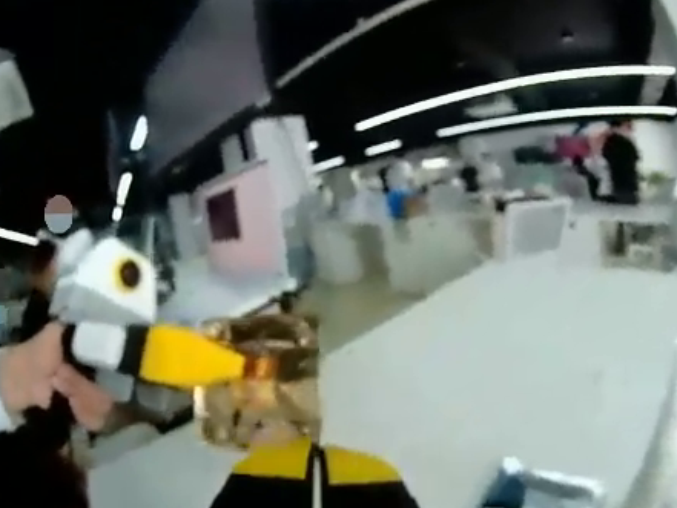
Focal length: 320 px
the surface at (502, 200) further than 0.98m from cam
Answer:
Yes
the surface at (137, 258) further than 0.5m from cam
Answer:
No
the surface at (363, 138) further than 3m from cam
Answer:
Yes
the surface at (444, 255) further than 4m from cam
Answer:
No
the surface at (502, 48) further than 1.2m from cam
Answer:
Yes
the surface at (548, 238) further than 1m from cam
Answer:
Yes
